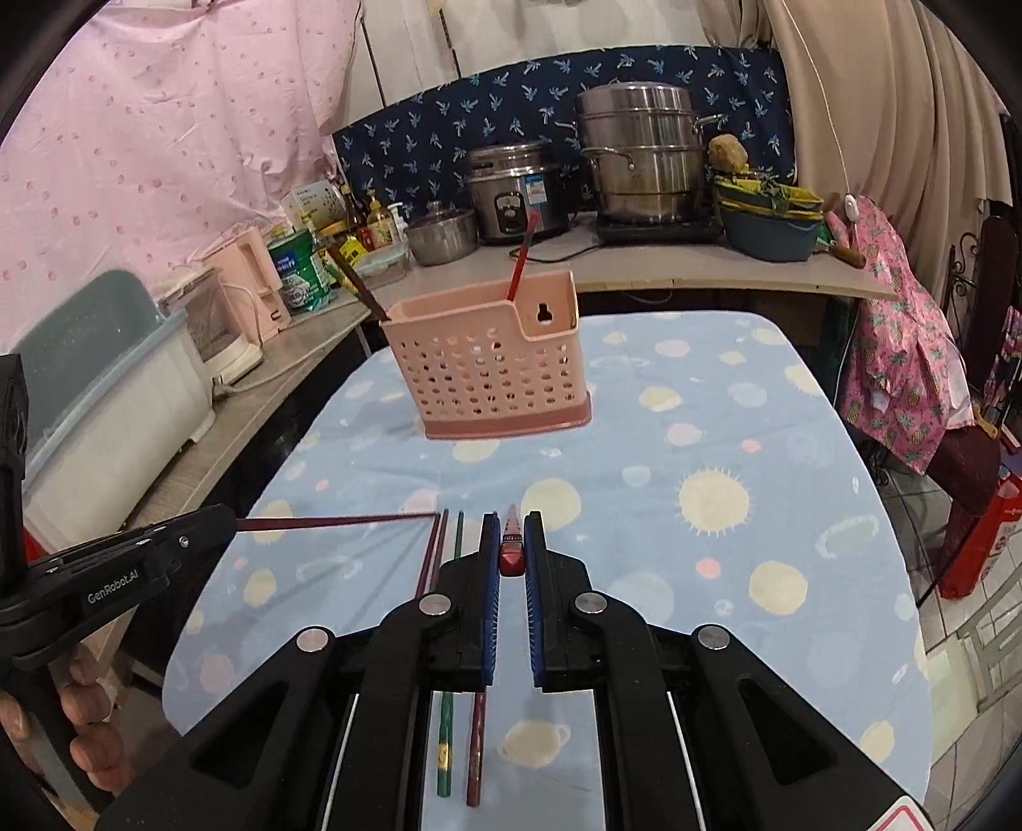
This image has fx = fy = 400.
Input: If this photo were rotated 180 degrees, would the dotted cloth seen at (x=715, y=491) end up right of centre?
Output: no
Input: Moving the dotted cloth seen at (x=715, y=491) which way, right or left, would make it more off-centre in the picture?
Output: right
